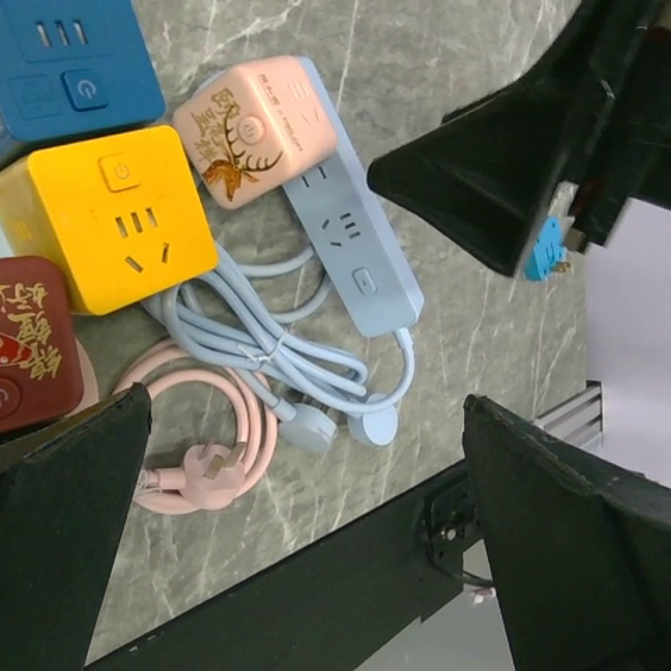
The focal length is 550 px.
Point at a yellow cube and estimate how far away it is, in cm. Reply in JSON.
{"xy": [133, 217], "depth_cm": 20.3}
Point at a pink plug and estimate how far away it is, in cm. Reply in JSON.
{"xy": [248, 129], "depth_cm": 25.9}
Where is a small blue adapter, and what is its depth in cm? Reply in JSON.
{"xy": [547, 255], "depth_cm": 58.0}
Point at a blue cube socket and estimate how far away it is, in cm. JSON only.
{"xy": [35, 63], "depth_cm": 17.7}
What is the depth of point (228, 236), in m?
0.332
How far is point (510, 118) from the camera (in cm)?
18.7
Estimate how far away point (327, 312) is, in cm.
39.1
